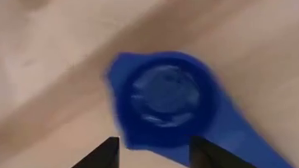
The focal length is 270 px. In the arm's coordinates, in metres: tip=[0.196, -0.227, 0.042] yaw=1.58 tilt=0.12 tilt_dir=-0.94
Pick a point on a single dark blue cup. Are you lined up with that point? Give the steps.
Single dark blue cup: pixel (168, 104)
Spot straight below the gripper: (154, 114)
Offset right in the image ≈ 0.007 m
Offset up in the image ≈ 0.006 m
Image right, in the arm's axes = (cos(yaw), sin(yaw)) = (cos(1.58), sin(1.58)) = (-0.009, 1.000)
Image up, in the arm's axes = (-sin(yaw), cos(yaw)) = (-1.000, -0.009)
Move = offset right * image right + offset up * image up = 0.007 * (-0.009, 1.000) + 0.006 * (-1.000, -0.009) = (-0.006, 0.007) m
New position = tip + move = (0.196, -0.227) + (-0.006, 0.007) = (0.190, -0.220) m
Distance to move = sqrt((-0.006)^2 + 0.007^2) = 0.009 m
Lined up (within 0.02 m)? 0.009 < 0.02, so yes
